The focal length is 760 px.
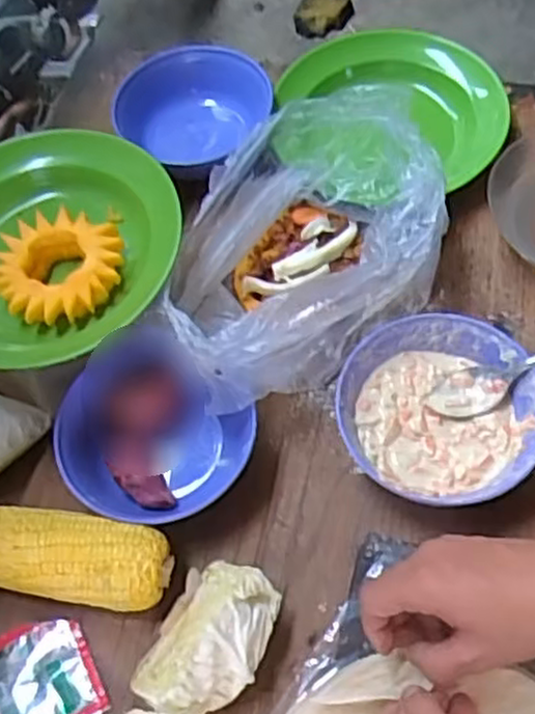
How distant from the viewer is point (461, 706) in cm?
47.7

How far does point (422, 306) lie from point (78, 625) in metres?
0.376

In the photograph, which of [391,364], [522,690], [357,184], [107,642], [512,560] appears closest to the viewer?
[512,560]

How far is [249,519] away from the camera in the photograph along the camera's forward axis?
579 mm

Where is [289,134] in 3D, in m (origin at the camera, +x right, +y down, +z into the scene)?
(0.020, -0.205, 0.709)

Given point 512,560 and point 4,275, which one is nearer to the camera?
point 512,560

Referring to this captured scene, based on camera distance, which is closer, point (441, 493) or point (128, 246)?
point (441, 493)

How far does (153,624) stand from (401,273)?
31.6cm

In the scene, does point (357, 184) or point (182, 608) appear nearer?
point (182, 608)

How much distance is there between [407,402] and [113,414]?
22.9cm

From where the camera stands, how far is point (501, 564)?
1.415 ft

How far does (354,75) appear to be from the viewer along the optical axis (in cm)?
81.5

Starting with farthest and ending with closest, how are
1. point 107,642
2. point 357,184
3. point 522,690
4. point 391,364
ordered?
point 357,184
point 391,364
point 107,642
point 522,690

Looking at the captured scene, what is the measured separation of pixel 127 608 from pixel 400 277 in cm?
31.1

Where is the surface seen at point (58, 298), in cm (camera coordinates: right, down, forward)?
(-15.8, -4.4, 57.5)

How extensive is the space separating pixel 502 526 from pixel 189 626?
0.784ft

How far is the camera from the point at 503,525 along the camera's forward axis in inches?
21.99

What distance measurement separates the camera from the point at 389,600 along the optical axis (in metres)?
0.450

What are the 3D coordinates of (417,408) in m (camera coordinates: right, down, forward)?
(0.115, 0.040, 0.589)

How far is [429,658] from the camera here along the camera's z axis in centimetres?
45.2

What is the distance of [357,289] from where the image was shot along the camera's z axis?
1.862 ft

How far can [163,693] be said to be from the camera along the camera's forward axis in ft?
1.506

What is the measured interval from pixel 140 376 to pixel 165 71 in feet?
1.263
